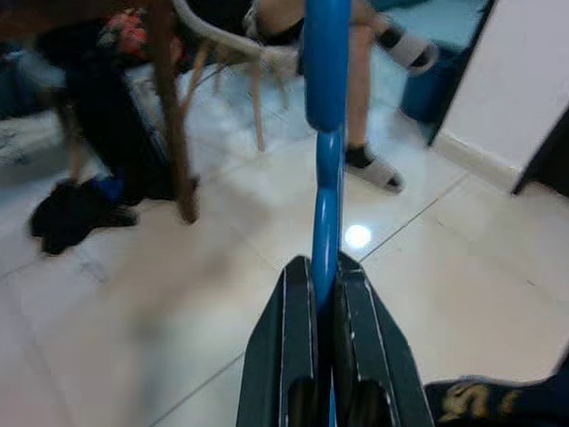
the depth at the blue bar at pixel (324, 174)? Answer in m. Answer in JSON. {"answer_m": 0.105}
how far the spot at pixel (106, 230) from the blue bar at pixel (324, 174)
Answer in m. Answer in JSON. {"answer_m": 1.112}
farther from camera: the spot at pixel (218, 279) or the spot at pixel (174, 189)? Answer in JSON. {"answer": "spot at pixel (174, 189)"}
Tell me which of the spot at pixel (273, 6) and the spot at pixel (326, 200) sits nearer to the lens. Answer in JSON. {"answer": "spot at pixel (326, 200)"}
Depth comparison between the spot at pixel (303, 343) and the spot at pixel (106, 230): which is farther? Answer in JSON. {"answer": "spot at pixel (106, 230)"}
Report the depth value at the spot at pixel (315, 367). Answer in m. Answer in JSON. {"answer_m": 0.068}
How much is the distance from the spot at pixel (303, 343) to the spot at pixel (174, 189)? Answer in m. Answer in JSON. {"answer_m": 1.142}
